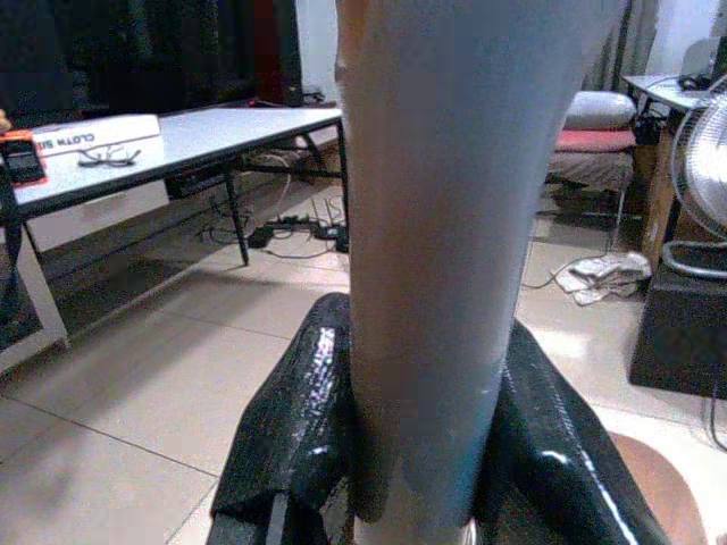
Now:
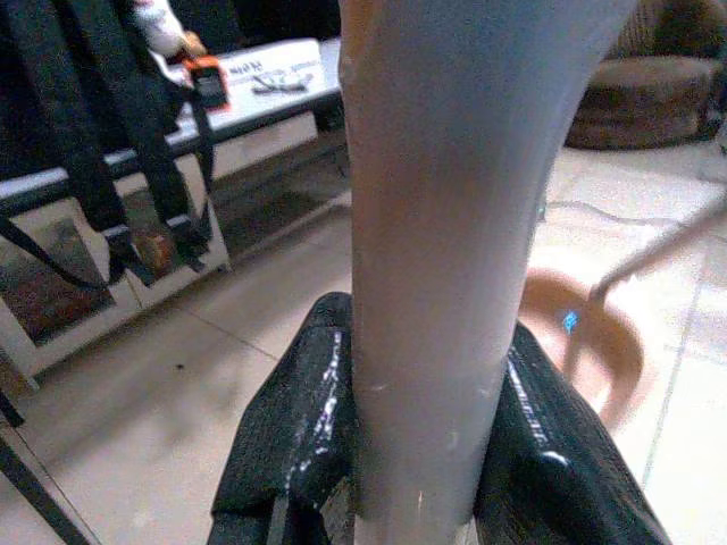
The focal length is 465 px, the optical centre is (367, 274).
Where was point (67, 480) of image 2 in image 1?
out of view
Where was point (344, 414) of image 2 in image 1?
on the gripper
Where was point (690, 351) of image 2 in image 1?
hidden
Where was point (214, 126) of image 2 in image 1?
[17, 203]
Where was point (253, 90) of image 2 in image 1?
[78, 163]
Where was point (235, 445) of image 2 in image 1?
on the gripper
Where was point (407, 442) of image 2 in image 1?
moved
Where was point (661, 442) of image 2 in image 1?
hidden
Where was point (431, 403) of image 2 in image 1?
moved
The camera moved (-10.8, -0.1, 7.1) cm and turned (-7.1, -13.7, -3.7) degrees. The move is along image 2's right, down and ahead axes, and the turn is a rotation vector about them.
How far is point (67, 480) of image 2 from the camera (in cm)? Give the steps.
In image 1: out of view, so can't triangulate
Depth by eye ≈ 98.4 cm
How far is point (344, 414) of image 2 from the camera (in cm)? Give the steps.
In image 1: it moves with the camera, so can't triangulate
Depth by eye ≈ 6.1 cm
